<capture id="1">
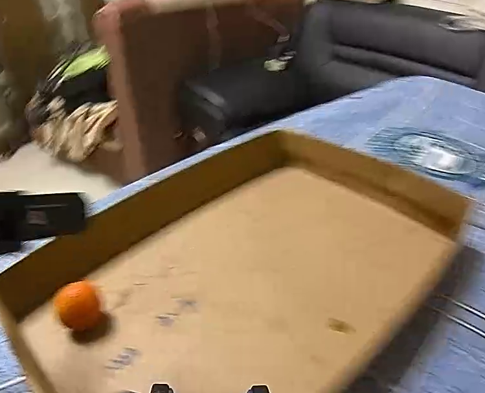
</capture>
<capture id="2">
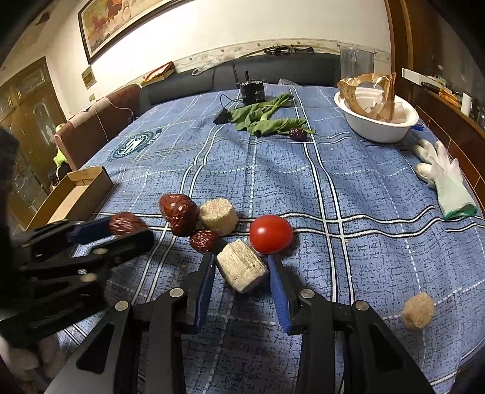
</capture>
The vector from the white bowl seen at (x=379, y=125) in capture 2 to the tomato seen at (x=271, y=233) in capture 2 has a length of 21.7 centimetres.
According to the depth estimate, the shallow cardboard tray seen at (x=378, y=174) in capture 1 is 32.6 centimetres from the camera.
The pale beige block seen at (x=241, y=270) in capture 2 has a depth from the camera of 11.3 centimetres.
